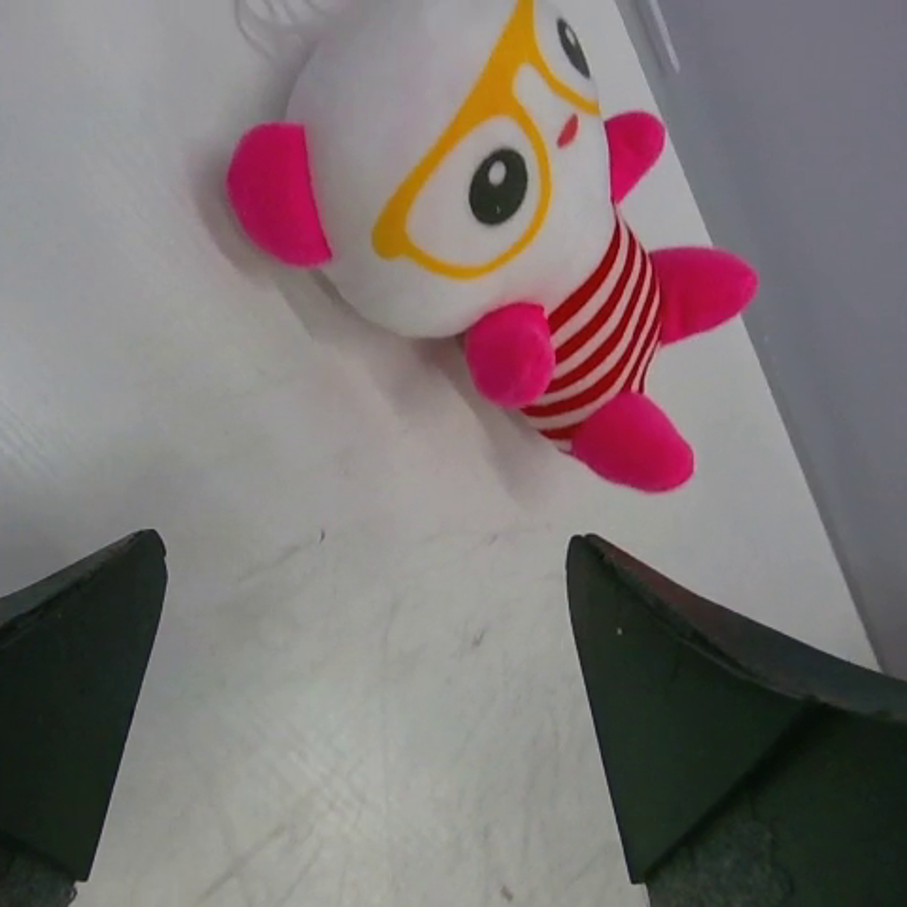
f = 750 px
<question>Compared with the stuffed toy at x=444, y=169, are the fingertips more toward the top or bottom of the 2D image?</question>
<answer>bottom</answer>
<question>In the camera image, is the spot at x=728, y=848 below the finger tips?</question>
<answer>yes</answer>
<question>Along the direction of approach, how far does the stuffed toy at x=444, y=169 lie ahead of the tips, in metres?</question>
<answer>approx. 0.115 metres</answer>
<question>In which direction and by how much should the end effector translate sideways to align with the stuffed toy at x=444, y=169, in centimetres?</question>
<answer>right 1.8 centimetres</answer>
